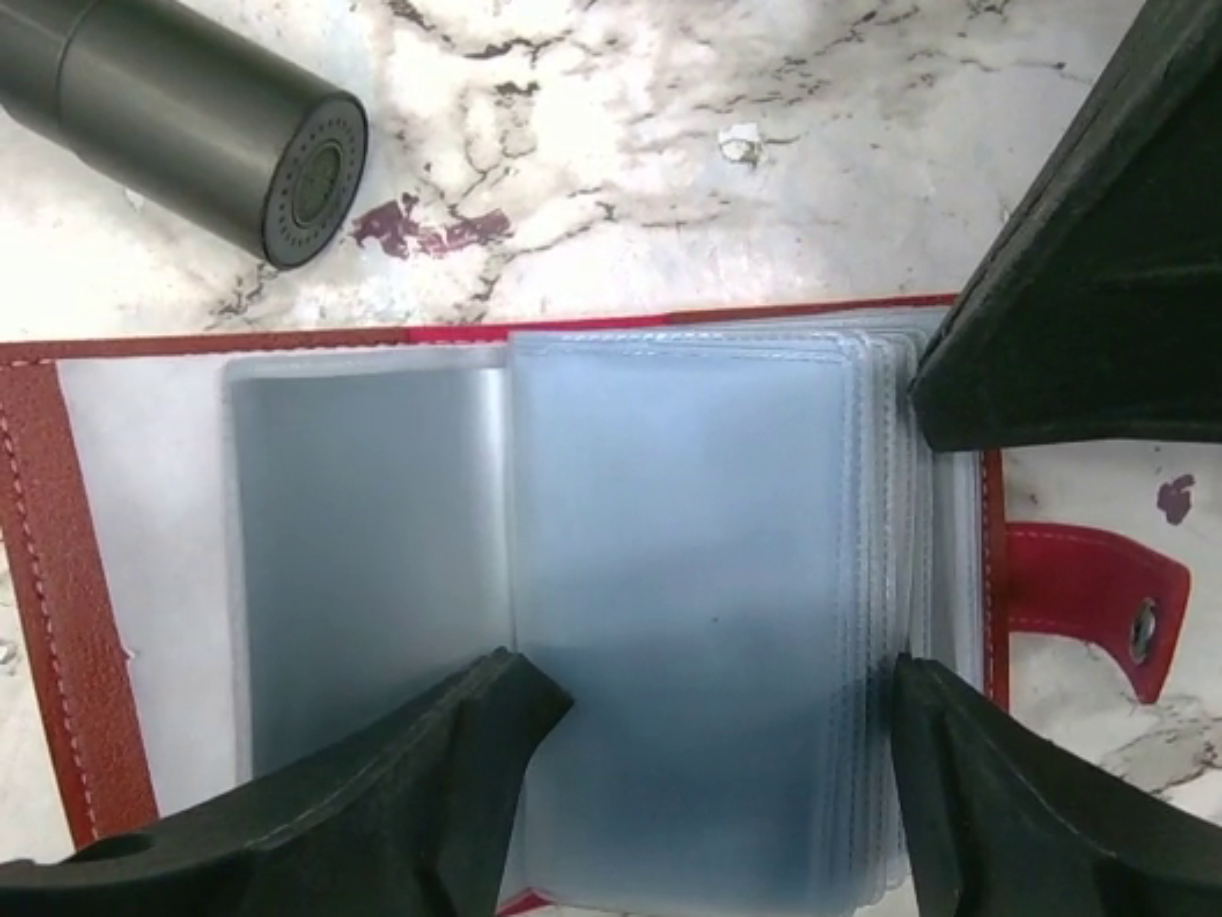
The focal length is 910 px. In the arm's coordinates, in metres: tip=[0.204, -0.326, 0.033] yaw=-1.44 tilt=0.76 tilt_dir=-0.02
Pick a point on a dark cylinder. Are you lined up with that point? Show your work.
Dark cylinder: at (172, 103)
Going straight down, the gripper lands at: (707, 679)
Offset right in the picture ≈ -0.073 m
Offset up in the picture ≈ 0.084 m
Picture right, in the arm's axes = (cos(yaw), sin(yaw)) = (cos(-1.44), sin(-1.44)) = (0.130, -0.991)
Picture up, in the arm's axes = (-sin(yaw), cos(yaw)) = (0.991, 0.130)
Move = offset right · picture right + offset up · picture up = -0.073 · (0.130, -0.991) + 0.084 · (0.991, 0.130) = (0.074, 0.083) m
Target = tip + move = (0.204, -0.326) + (0.074, 0.083) = (0.278, -0.243) m
Distance to move = √(0.074² + 0.083²) = 0.111 m
Lined up (within 0.02 m)? 0.111 ≥ 0.02, so no
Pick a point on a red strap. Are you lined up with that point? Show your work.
Red strap: at (1093, 587)
Going straight down, the gripper lands at: (707, 679)
Offset right in the picture ≈ 0.070 m
Offset up in the picture ≈ 0.013 m
Picture right, in the arm's axes = (cos(yaw), sin(yaw)) = (cos(-1.44), sin(-1.44)) = (0.130, -0.991)
Picture up, in the arm's axes = (-sin(yaw), cos(yaw)) = (0.991, 0.130)
Move = offset right · picture right + offset up · picture up = 0.070 · (0.130, -0.991) + 0.013 · (0.991, 0.130) = (0.022, -0.068) m
Target = tip + move = (0.204, -0.326) + (0.022, -0.068) = (0.226, -0.394) m
Distance to move = √(0.022² + (-0.068)²) = 0.071 m
Lined up (within 0.02 m)? 0.071 ≥ 0.02, so no
